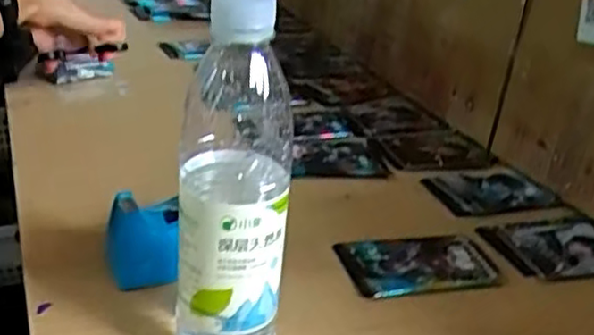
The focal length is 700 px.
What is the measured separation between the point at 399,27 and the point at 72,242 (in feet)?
1.908

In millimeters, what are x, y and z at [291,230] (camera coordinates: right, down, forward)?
(-4, 51, 564)

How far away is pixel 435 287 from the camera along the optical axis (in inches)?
21.37

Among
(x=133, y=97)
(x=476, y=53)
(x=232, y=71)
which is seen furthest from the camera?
(x=133, y=97)

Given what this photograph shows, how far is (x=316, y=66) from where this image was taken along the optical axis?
3.435 ft

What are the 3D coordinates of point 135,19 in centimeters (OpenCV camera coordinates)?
(-27.8, -25.5, 120.2)

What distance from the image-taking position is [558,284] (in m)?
0.567

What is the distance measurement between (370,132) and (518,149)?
0.162m

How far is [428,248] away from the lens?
58.1cm

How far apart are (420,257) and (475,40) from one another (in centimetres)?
34.8

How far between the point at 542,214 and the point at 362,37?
1.559 ft

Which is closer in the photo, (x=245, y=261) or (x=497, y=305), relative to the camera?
(x=245, y=261)

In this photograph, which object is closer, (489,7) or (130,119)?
(489,7)

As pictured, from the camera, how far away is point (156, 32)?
1.208 metres

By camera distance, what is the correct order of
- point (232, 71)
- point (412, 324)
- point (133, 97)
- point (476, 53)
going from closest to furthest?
point (232, 71)
point (412, 324)
point (476, 53)
point (133, 97)

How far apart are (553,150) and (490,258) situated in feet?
0.607

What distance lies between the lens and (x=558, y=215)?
26.44 inches

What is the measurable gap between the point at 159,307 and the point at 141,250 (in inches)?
1.68

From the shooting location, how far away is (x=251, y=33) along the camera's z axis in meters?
0.343

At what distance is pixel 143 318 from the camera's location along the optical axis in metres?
0.482

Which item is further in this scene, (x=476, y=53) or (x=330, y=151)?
(x=476, y=53)

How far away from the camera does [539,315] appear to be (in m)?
0.523

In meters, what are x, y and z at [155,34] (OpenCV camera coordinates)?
(-0.246, -0.232, 1.219)
